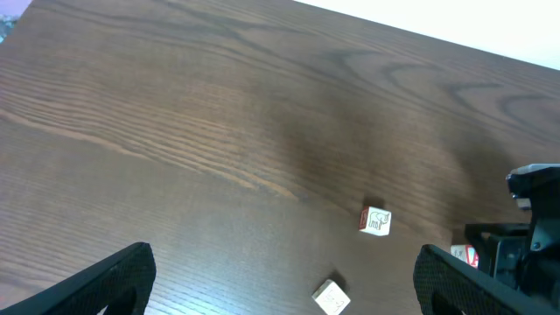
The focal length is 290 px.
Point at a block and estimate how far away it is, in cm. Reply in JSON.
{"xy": [376, 217], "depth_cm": 36.6}
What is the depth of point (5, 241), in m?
0.352
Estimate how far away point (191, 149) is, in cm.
40.8
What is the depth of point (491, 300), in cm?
6.2
